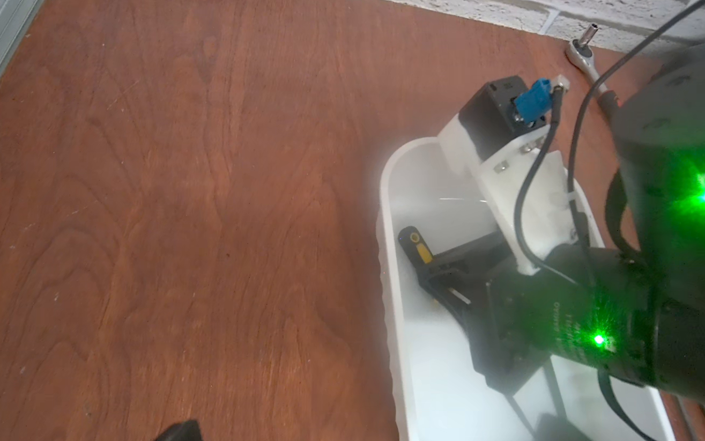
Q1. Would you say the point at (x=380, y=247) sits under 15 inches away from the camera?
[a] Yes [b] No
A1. a

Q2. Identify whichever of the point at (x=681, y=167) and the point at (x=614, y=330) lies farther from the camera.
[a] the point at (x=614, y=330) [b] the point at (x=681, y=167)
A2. a

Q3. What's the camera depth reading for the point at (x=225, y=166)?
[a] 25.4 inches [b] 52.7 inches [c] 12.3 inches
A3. c

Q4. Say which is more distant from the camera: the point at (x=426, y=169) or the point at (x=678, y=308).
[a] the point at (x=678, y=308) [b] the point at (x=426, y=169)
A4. b

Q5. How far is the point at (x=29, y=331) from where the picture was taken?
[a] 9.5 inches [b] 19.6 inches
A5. a

